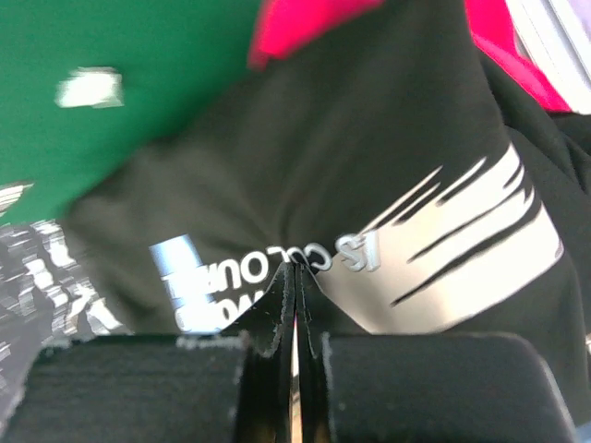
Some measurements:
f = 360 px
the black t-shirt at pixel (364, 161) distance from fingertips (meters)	0.05
